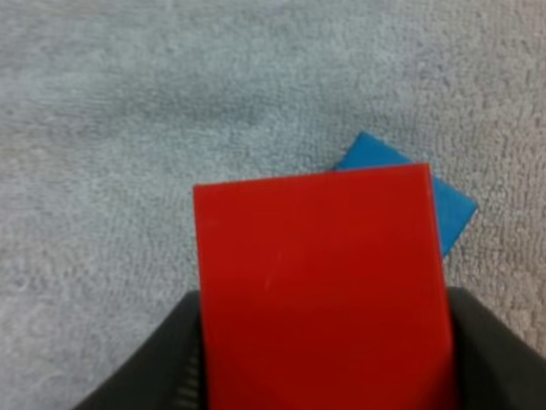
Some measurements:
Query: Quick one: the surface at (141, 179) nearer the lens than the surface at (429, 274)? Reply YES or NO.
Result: NO.
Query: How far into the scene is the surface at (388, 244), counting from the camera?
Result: 10.7 cm.
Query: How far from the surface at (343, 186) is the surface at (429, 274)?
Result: 2.1 cm.
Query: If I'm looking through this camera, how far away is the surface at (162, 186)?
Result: 20.7 cm.
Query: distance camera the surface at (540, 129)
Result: 20.6 cm.
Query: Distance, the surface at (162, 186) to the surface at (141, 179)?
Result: 0.7 cm.
